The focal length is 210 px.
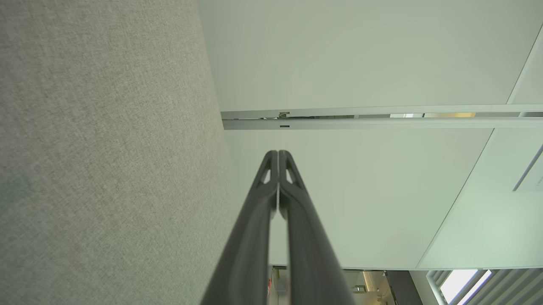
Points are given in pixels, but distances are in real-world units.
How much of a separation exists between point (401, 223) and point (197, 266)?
2.927ft

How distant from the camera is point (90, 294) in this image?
14.9cm

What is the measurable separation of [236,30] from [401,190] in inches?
31.69

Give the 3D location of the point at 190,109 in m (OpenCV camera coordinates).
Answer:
(-0.119, -0.053, 0.303)

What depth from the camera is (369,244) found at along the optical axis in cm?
96.0

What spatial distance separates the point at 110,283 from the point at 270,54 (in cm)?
60.1

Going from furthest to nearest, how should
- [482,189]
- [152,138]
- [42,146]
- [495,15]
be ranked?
[482,189] → [495,15] → [152,138] → [42,146]

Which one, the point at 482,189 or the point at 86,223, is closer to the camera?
the point at 86,223

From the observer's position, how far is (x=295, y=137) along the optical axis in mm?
744

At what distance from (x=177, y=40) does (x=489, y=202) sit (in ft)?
3.89

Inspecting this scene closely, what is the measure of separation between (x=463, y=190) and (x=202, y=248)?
95.3cm

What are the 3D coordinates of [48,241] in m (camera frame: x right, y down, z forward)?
(-0.143, 0.062, 0.124)

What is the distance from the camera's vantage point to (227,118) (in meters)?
0.74

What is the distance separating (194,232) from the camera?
29.5cm

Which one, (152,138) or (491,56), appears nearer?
(152,138)

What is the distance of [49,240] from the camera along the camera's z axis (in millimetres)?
124

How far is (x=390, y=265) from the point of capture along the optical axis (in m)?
1.03

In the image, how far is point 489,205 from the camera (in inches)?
31.29

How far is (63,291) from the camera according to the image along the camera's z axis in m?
0.13

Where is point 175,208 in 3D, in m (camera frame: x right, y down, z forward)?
(-0.119, 0.078, 0.254)

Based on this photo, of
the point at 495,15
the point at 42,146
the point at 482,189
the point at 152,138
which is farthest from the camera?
the point at 482,189

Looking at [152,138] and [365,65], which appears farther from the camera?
[365,65]

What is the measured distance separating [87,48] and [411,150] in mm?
831
